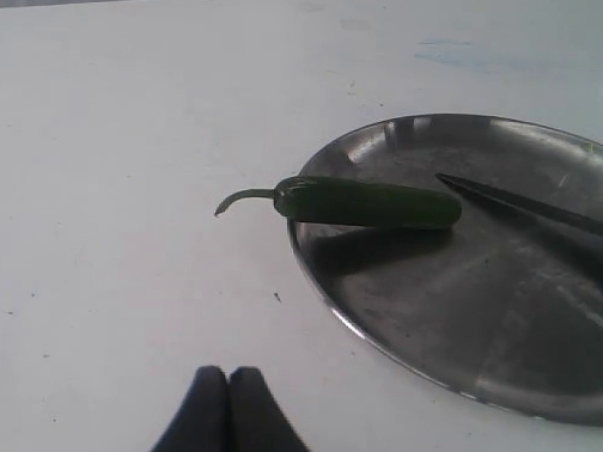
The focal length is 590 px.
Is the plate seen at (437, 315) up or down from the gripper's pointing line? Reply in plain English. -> In the gripper's frame, the vertical direction toward the plate seen at (437, 315) is down.
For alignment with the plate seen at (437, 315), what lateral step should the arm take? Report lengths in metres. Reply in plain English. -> The arm's lateral step to align the jaws with the plate seen at (437, 315) is 0.106 m to the right.
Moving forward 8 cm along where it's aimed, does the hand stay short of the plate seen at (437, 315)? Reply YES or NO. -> YES
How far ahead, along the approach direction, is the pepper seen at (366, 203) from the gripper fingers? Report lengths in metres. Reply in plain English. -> In the pointing direction, the distance still to close between the jaws and the pepper seen at (366, 203) is 0.211 m.
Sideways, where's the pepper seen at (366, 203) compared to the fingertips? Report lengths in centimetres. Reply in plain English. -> Taken left-right from the claw, the pepper seen at (366, 203) is located 7.8 cm to the right.
